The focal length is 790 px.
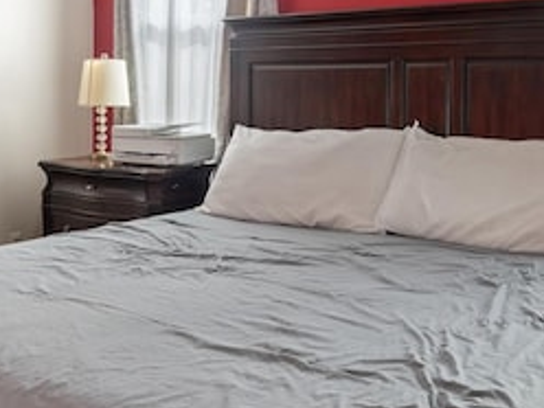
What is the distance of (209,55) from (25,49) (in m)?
1.05

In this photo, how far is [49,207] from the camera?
3878mm

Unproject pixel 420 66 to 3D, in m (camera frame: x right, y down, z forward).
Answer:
(0.57, -0.53, 3.05)

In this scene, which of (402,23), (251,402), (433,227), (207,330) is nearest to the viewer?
(251,402)

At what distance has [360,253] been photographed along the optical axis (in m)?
2.34

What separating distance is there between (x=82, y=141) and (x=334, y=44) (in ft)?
6.20

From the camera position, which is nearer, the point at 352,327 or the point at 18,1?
the point at 352,327

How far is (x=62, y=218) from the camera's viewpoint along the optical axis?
3.83 m

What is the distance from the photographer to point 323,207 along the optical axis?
109 inches

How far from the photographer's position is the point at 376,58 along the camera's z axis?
316 cm

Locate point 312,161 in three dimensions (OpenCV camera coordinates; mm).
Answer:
(147, -158, 2891)

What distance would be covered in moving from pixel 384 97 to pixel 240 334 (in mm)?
1763

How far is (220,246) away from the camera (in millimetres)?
2455

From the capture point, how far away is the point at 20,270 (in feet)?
6.95

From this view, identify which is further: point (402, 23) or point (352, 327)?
point (402, 23)

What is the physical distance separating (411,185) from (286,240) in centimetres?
46

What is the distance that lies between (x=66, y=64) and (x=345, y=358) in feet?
11.1

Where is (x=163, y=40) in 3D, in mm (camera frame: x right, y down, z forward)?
(-567, -854, 4084)

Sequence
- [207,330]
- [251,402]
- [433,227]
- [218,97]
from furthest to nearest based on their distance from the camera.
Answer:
[218,97] > [433,227] > [207,330] > [251,402]

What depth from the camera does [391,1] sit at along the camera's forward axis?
334 centimetres

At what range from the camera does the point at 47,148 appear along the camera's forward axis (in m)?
4.38

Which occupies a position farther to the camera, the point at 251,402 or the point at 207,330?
the point at 207,330

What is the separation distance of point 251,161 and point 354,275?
1.04m
